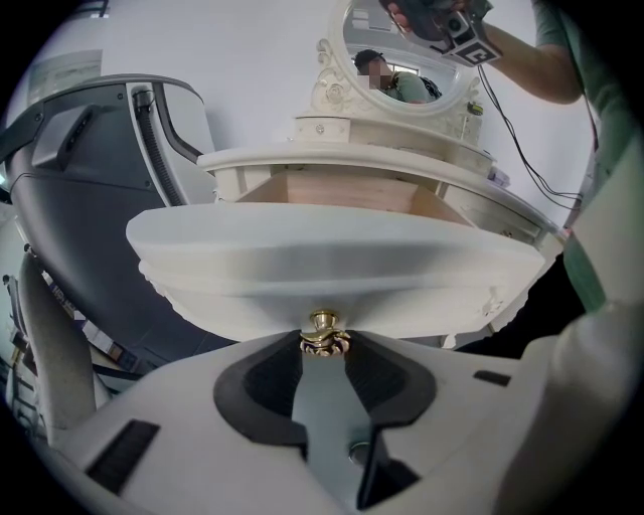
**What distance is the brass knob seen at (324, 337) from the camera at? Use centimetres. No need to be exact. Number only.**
9

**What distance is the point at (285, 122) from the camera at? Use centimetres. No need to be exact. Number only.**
47

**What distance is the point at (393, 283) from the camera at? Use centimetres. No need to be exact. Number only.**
8

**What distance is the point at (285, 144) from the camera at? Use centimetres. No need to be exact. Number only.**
20

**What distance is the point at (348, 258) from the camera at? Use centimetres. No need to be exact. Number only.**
7

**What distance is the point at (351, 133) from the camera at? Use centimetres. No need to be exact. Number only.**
42

